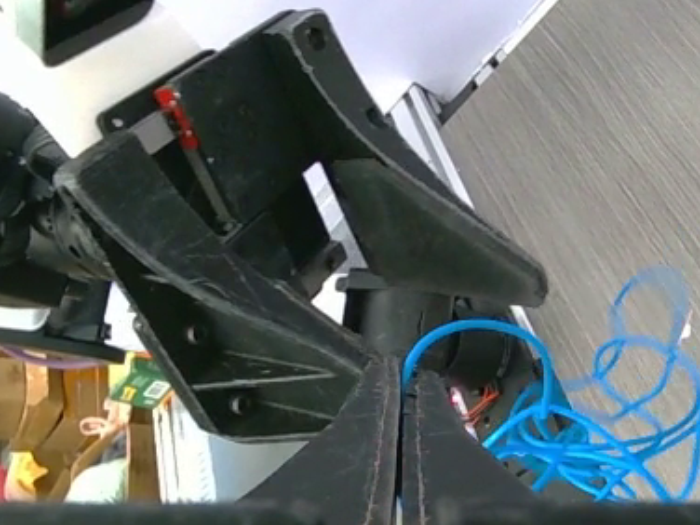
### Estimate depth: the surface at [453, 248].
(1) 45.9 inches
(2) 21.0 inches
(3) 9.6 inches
3

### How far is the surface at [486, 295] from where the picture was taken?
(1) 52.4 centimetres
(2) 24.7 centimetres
2

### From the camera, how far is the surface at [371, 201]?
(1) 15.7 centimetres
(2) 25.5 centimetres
2

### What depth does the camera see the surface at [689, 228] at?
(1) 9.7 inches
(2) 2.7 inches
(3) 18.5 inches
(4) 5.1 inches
3

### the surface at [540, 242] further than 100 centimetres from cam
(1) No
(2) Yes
1

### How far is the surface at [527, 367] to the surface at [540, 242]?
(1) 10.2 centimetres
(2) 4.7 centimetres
1

